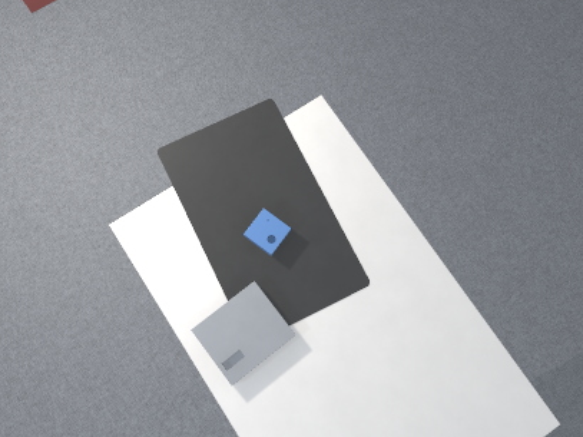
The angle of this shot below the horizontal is 77°.
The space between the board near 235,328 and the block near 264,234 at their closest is 6 cm.
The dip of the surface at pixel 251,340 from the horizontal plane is 0°.
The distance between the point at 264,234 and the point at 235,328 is 20 cm.
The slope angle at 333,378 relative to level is 0°.
